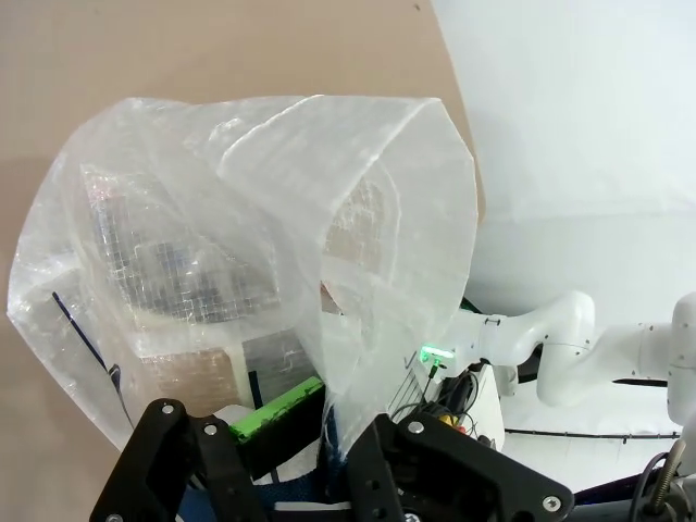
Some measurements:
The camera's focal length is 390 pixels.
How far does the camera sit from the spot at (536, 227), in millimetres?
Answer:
1452
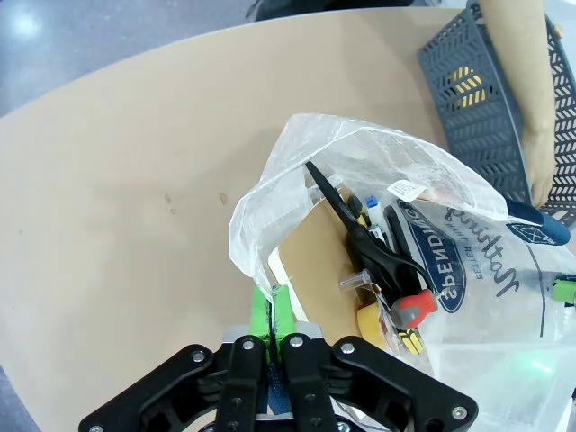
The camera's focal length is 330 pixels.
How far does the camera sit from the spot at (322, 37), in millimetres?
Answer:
356
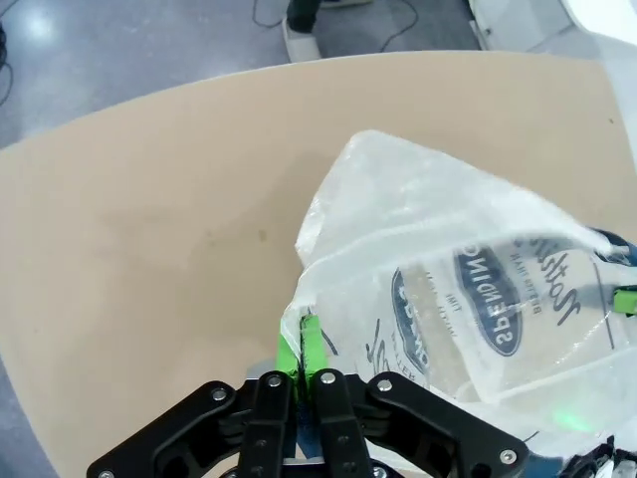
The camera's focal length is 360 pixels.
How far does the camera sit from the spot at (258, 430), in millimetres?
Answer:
82
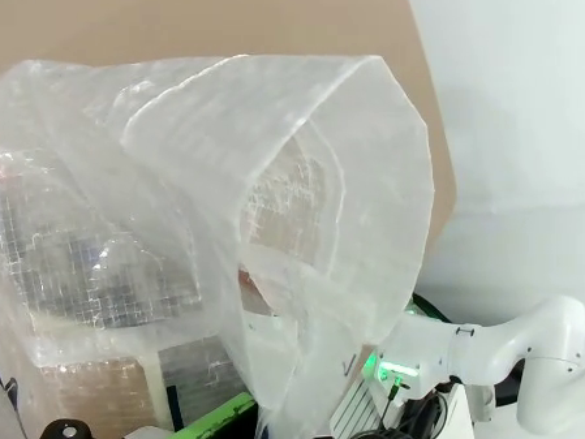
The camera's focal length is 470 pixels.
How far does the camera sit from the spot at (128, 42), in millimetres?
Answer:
314
